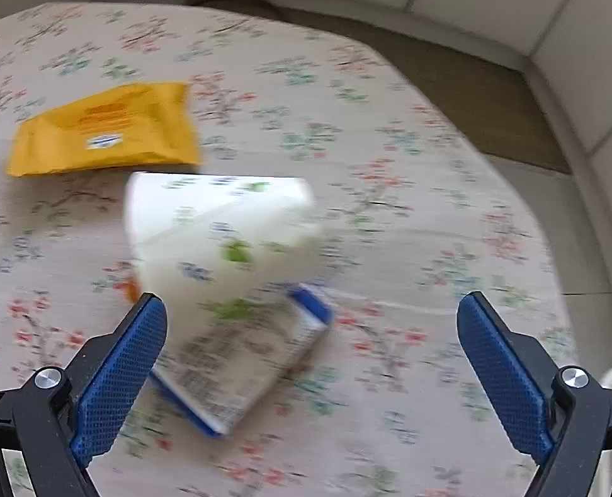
- If I'm looking through this camera, how far away is the surface at 276,463?
- about 0.183m
- Determine whether the surface at 472,334 is positioned farther from the camera than the surface at 606,342.
- no
- What's the range from the camera to the surface at 122,184?
- about 0.232m
- At what distance from the camera does the surface at 46,262 appear?
- about 0.200m
- distance camera the surface at 209,429
- about 0.171m
- Next, the distance between the surface at 276,463 and the surface at 122,184.
- about 0.192m
- Along the viewing direction, how far away is the surface at 424,374?
- about 0.222m
